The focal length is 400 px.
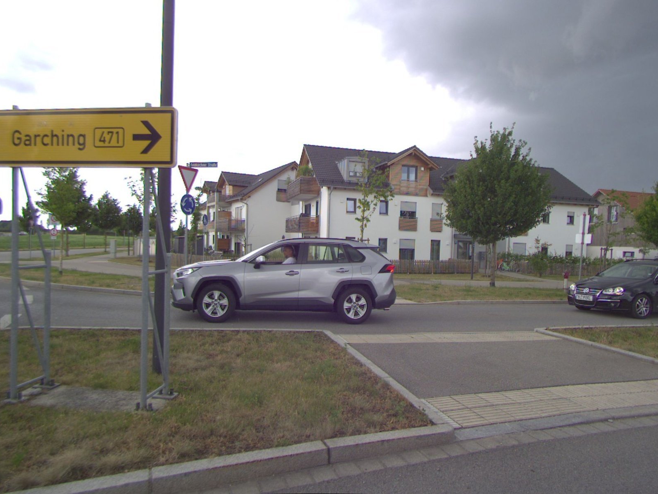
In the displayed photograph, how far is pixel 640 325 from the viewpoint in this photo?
7.95 metres

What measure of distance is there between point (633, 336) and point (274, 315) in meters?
6.54

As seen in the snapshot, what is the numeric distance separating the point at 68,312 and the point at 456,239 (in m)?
32.8

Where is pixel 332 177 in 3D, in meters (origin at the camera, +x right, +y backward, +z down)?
(0.25, -30.73, -5.06)

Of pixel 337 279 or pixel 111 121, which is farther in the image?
pixel 337 279

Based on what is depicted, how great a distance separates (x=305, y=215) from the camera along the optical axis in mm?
32475

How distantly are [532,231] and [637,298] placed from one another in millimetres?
28138

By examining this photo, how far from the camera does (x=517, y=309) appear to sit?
10515mm

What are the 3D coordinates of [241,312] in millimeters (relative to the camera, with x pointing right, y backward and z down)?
(-1836, -8418, 1318)

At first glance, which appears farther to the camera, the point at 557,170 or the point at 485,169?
the point at 557,170

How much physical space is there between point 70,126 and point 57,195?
16282mm

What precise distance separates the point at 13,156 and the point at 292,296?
508 cm

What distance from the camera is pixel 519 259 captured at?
31.8 meters

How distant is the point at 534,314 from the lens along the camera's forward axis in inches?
384

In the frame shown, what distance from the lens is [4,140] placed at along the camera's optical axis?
3319 mm

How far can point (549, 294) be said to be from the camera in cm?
1366

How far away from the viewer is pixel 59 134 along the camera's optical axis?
3250 millimetres

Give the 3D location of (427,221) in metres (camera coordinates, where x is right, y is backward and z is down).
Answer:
(8.06, -33.32, -2.00)

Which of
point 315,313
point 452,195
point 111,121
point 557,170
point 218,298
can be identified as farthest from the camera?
point 557,170

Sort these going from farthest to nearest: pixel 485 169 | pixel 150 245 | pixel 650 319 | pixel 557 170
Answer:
pixel 557 170 → pixel 150 245 → pixel 485 169 → pixel 650 319

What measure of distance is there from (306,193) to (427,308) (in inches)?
990

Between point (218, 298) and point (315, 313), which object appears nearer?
point (218, 298)

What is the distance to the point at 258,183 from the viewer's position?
134 feet
